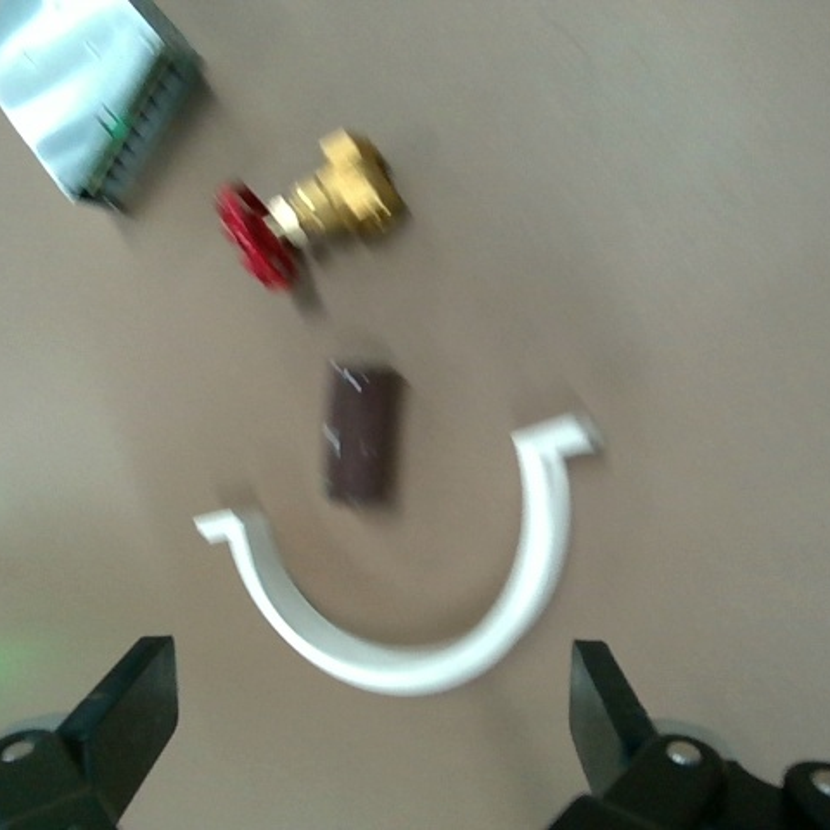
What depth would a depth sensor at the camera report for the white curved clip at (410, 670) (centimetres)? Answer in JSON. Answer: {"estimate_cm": 28.3}
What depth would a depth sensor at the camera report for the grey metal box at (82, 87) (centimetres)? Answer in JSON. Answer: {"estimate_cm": 34.3}
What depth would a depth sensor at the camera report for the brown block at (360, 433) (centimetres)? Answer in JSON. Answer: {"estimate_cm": 28.9}
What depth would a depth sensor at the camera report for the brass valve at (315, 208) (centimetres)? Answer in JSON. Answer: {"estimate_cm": 29.4}
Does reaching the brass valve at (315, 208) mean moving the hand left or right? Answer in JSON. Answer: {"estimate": "left"}
